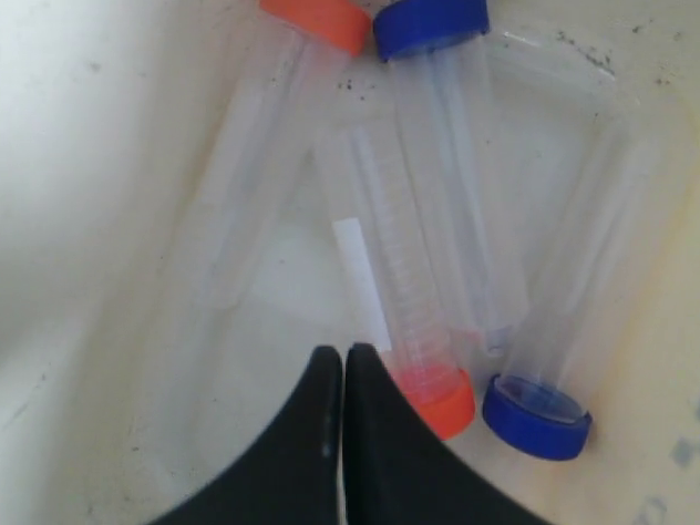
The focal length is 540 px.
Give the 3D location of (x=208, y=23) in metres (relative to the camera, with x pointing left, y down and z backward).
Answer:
(0.041, -0.070, -0.159)

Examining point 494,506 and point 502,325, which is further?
point 502,325

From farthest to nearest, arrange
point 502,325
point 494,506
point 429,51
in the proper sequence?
point 502,325, point 429,51, point 494,506

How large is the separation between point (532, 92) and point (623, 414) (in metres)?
0.108

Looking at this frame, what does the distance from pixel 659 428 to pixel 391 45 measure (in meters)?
0.136

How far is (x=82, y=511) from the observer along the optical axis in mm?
196

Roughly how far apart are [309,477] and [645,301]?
15.7cm

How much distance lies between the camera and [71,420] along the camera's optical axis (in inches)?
6.84

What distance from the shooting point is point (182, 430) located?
0.217m

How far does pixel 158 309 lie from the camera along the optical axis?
0.205 metres

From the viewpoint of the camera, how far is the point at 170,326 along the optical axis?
20.7 cm

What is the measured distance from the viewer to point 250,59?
183 mm

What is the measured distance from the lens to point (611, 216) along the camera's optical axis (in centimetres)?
18.7

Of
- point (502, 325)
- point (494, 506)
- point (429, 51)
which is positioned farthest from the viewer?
point (502, 325)

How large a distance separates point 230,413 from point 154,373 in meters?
0.033

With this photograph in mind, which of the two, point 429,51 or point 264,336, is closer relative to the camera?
point 429,51

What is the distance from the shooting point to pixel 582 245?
19.0 cm

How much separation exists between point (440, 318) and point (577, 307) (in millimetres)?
48

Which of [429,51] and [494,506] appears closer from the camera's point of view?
[494,506]

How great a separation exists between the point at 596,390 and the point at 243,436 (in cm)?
13.2

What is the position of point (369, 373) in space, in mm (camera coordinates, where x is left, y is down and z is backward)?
(-4, 21, -102)

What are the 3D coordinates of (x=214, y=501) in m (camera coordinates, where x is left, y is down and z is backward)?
(0.016, 0.027, -0.064)

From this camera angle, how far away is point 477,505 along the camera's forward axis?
2.53 inches
